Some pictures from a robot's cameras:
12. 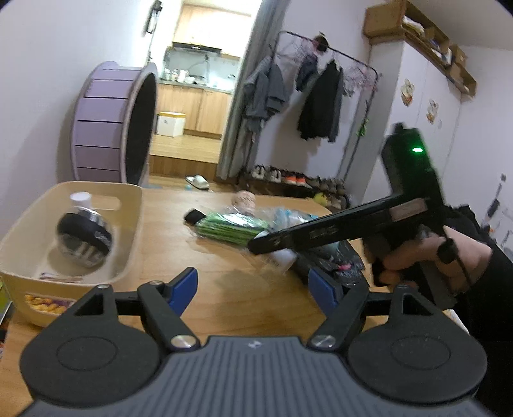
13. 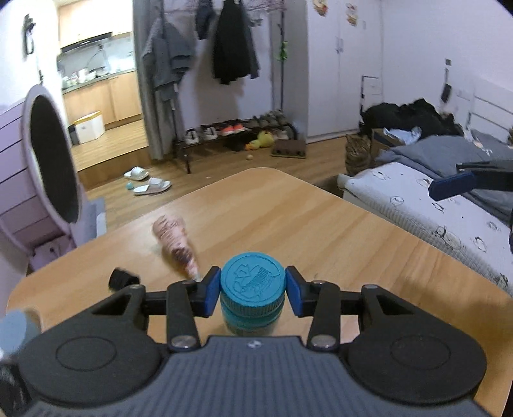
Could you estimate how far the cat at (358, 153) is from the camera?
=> 1064 millimeters
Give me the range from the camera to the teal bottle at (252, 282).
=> 135 millimeters
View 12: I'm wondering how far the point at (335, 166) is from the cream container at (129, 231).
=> 2288 millimeters
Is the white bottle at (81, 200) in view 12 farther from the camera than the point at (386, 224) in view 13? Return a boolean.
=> False
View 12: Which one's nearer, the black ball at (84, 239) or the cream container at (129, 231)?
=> The black ball
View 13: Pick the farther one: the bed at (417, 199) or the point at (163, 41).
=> The point at (163, 41)
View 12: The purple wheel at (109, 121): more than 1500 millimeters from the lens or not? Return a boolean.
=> False
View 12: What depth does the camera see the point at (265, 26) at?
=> 1584 millimeters
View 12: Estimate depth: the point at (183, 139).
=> 2867 millimeters
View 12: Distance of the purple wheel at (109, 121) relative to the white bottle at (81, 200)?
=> 814 millimeters
